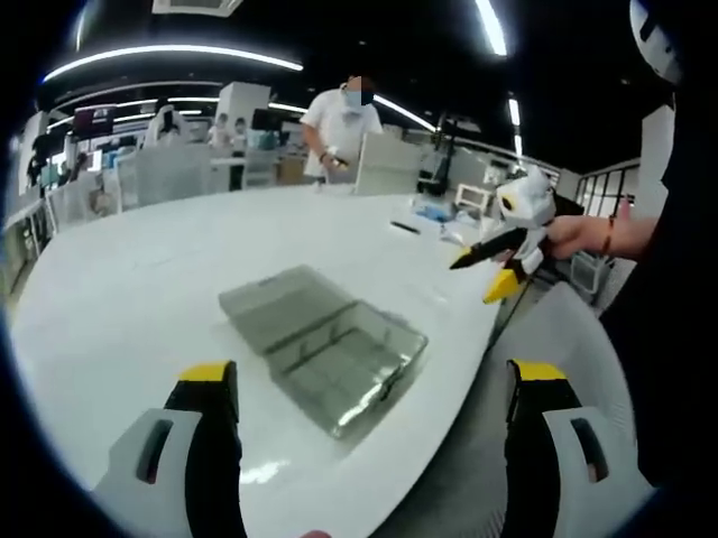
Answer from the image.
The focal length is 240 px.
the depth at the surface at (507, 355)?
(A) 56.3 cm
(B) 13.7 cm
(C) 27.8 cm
(C) 27.8 cm
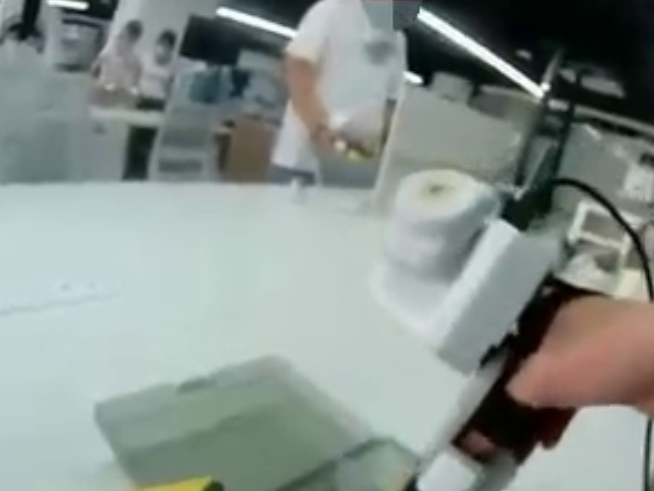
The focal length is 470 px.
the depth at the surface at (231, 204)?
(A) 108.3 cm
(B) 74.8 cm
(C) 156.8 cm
(A) 108.3 cm
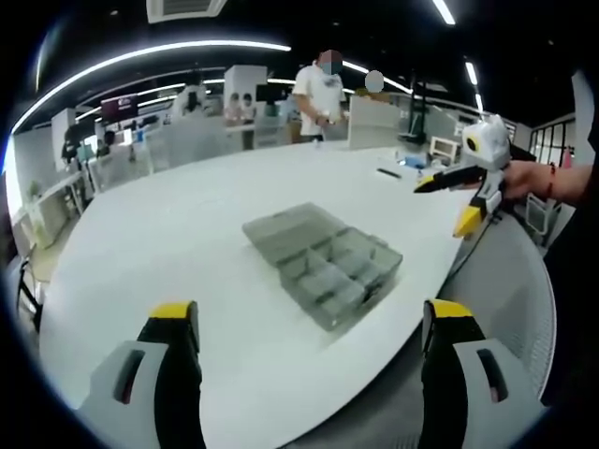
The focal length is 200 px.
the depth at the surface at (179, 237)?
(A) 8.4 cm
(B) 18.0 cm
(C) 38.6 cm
(C) 38.6 cm
